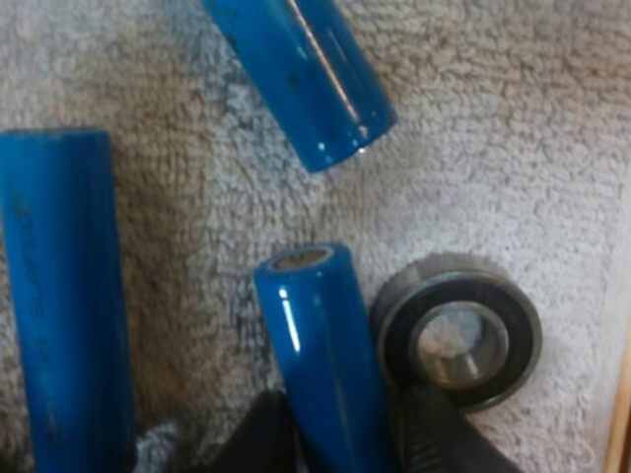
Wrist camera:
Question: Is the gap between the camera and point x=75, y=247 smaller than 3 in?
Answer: Nope

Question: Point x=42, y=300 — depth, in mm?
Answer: Looks like 97 mm.

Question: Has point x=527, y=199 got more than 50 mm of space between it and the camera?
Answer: Yep

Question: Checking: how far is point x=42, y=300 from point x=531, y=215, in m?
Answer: About 0.087 m.

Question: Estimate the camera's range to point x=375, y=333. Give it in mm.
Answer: I'd estimate 112 mm.

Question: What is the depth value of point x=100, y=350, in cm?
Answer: Close to 10.1 cm.

